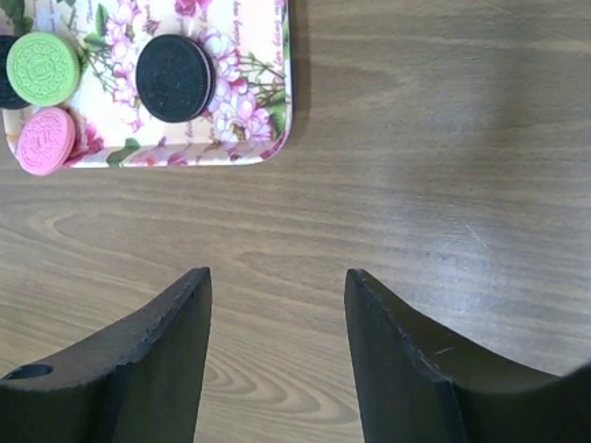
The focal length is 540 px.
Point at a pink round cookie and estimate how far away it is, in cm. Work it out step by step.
Position in the image: (47, 139)
Opposite edges: (35, 175), (57, 108)
Size in pixels = √((57 - 35)² + (175 - 108)²) = 71 px
Actual size ≈ 4.4 cm
Distance = focal length · actual size / size in pixels = 540 · 4.4 / 71 = 33.5 cm
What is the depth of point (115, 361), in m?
0.079
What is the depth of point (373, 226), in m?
0.257
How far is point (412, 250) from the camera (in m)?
0.249
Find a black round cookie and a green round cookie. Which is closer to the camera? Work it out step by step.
Black round cookie: at (174, 71), depth ≈ 27.8 cm
Green round cookie: at (41, 64), depth ≈ 32.1 cm
Comparison: 27.8 < 32.1
Closer to the camera: black round cookie
